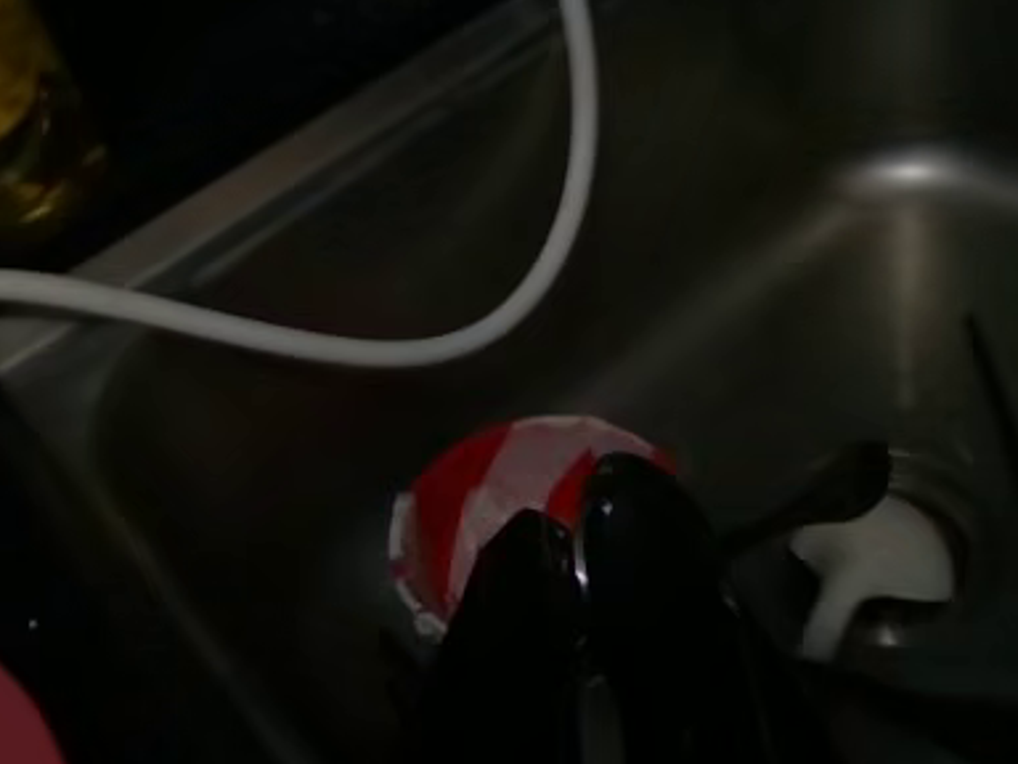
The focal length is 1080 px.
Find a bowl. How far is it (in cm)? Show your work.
Pixel: (478, 510)
Edge pixels: (392, 577), (609, 425)
Apparent span = √((609 − 392)² + (577 − 425)²) = 265 px
Actual span ≈ 12.2 cm
Distance = focal length × actual span / apparent span = 1080 × 12.2 / 265 = 49.7 cm
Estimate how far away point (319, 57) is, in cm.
46.3
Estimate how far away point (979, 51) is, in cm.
55.2
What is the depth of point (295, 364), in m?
0.44
